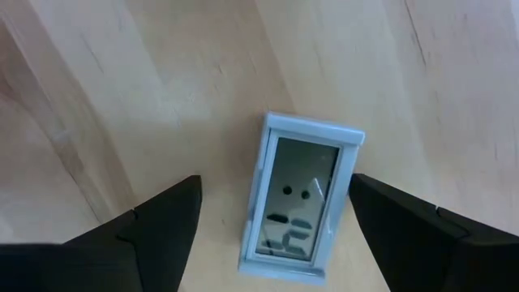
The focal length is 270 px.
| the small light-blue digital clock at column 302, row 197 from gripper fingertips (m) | 0.01 |
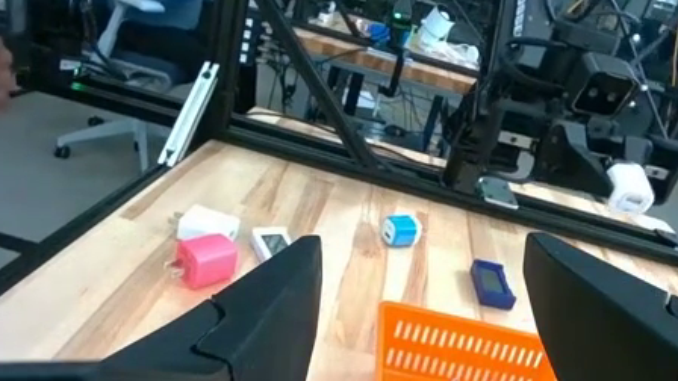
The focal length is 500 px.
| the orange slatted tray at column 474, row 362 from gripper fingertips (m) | 0.31 |
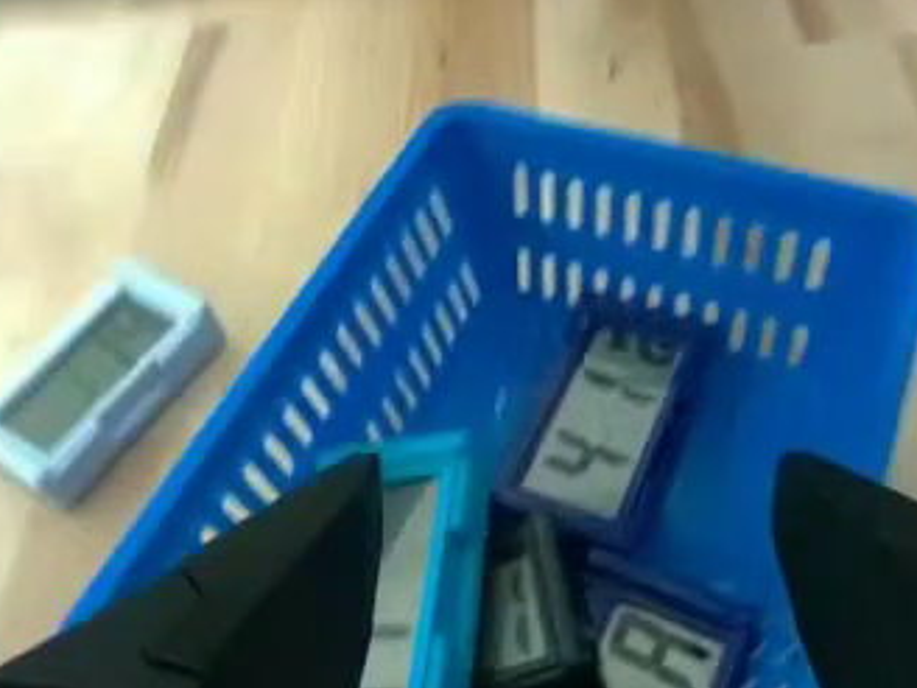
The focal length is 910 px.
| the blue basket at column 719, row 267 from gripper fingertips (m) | 0.11 |
